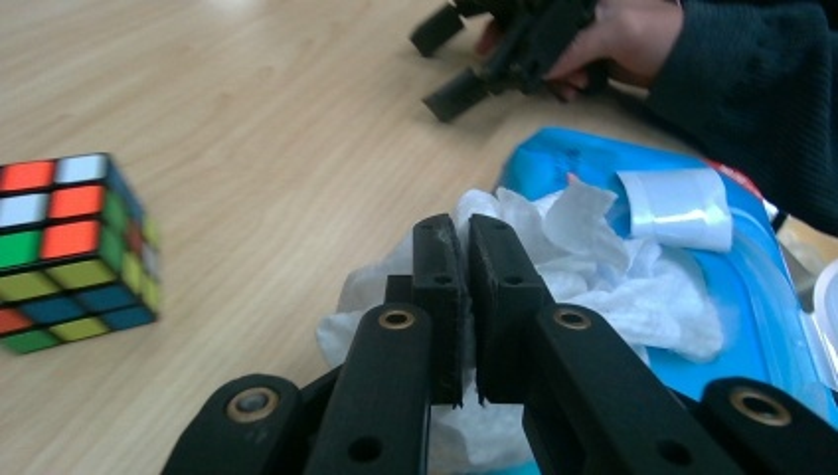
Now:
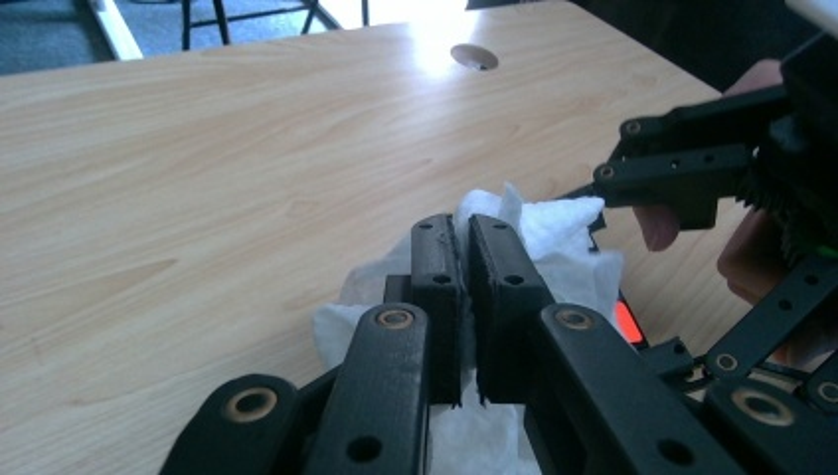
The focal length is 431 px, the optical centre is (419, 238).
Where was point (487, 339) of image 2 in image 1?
on the gripper
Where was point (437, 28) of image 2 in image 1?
out of view
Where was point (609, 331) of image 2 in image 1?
on the gripper
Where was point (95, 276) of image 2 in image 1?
out of view
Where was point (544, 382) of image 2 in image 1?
on the gripper
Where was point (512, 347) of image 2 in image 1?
on the gripper
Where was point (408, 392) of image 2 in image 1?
on the gripper
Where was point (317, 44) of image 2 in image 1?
out of view
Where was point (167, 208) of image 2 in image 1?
out of view
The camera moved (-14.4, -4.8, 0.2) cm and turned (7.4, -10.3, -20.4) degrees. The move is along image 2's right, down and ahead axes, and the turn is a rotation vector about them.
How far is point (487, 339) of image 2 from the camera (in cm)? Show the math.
In image 1: it moves with the camera, so can't triangulate
Estimated depth ~ 7.9 cm
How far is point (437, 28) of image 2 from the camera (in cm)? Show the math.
In image 1: out of view, so can't triangulate
Estimated depth ~ 45.0 cm
